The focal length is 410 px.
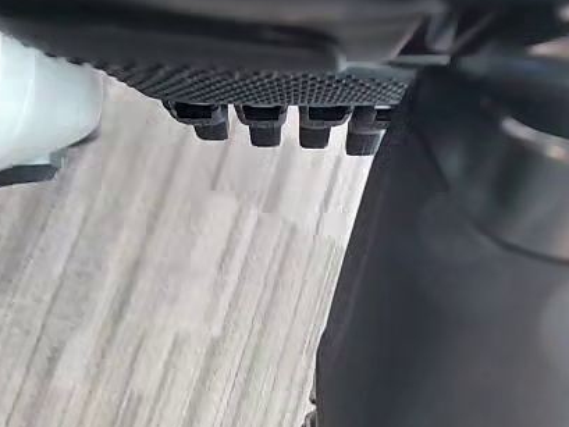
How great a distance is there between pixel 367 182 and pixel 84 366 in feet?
2.216

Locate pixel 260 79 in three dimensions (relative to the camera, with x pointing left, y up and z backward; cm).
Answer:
(0.3, 2.0, -5.9)

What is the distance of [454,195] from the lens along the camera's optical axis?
4.6 cm

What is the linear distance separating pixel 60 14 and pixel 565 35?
0.177 ft

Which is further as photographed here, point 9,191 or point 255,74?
point 9,191

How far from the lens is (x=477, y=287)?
0.148 ft

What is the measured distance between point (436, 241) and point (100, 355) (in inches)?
27.04

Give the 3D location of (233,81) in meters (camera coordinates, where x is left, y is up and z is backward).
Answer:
(0.008, 0.021, -0.064)

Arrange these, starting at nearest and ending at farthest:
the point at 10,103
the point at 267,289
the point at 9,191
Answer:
the point at 10,103 < the point at 9,191 < the point at 267,289

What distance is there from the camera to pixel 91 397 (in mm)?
636

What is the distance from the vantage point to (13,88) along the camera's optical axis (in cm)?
9.1

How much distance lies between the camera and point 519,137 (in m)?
0.041

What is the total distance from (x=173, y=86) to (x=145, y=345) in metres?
0.664

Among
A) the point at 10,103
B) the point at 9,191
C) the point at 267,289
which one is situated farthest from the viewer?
the point at 267,289

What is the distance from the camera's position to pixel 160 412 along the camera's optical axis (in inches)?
27.82

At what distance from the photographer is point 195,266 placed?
704 mm

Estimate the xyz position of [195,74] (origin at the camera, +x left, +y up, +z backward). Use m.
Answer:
(0.013, 0.020, -0.060)

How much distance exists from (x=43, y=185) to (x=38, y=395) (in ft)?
0.953

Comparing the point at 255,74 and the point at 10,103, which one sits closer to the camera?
the point at 255,74

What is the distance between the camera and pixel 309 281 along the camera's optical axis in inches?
33.27

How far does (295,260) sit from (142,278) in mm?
293

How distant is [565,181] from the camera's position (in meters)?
0.041

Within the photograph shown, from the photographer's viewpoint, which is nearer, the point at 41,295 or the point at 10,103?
the point at 10,103
